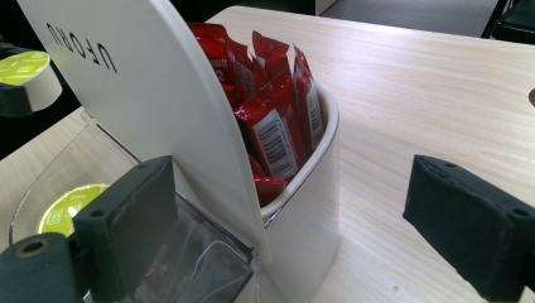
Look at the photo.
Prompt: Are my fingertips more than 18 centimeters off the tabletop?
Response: Nope

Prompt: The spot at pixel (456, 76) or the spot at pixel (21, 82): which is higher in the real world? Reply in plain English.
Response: Of the spot at pixel (456, 76) and the spot at pixel (21, 82), the spot at pixel (21, 82) is higher.

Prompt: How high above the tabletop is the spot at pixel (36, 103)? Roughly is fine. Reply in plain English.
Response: Measured up from the tabletop, the spot at pixel (36, 103) is at 13 centimeters.

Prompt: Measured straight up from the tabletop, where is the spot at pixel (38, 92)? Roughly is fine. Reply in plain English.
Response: Relative to the tabletop, the height of the spot at pixel (38, 92) is 13 centimeters.

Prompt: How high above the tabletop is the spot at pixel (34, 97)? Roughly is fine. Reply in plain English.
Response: The spot at pixel (34, 97) is 13 centimeters above the tabletop.

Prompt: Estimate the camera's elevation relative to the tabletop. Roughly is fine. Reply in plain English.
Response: The camera is 22 centimeters above the tabletop.

